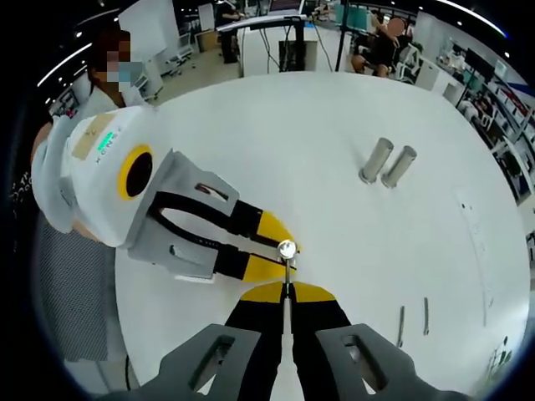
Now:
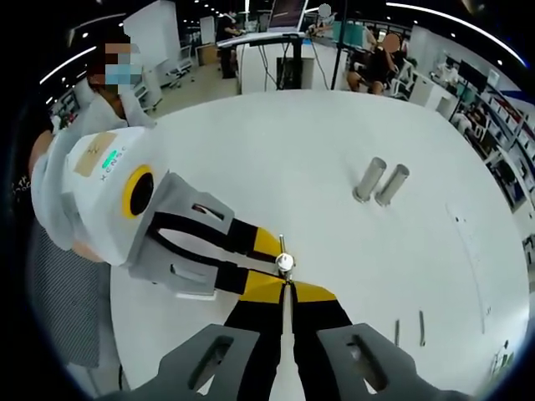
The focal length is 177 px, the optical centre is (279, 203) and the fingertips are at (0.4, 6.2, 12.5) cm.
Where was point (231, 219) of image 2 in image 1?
[235, 200]
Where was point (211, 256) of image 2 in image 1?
[213, 239]
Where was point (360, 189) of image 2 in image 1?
[366, 170]
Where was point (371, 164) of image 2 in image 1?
[378, 144]
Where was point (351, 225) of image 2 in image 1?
[357, 207]
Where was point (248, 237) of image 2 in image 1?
[252, 220]
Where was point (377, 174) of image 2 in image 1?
[383, 155]
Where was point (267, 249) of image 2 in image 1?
[271, 233]
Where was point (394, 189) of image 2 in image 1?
[400, 171]
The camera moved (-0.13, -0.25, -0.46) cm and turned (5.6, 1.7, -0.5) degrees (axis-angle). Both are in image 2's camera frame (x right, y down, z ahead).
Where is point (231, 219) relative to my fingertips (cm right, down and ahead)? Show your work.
Same point in image 1: (235, 200)
Lens distortion: small
With the camera's turn undone = (235, 200) rotated by (-5.6, -1.7, 0.5) degrees = (229, 217)
Shift in x = 229 − 231 = -2 px, too small to triangulate
Depth ≈ 13.4 cm
Right of the camera ≈ -3.8 cm
Down from the camera ≈ 1.2 cm
From the fingertips = (right, down, depth) − fingertips = (-3.8, 1.2, 13.4) − (0.4, 6.2, 12.5) = (-4.2, -5.0, 0.9) cm
Between the fingers? no
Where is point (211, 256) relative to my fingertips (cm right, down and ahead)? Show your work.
Same point in image 1: (213, 239)
Lens distortion: small
With the camera's turn undone = (213, 239) rotated by (-5.6, -1.7, 0.5) degrees = (205, 257)
Shift in x = 205 − 211 = -6 px, too small to triangulate
Depth ≈ 18.1 cm
Right of the camera ≈ -7.5 cm
Down from the camera ≈ 6.0 cm
From the fingertips = (right, down, depth) − fingertips = (-7.5, 6.0, 18.1) − (0.4, 6.2, 12.5) = (-7.9, -0.2, 5.6) cm
Between the fingers? no
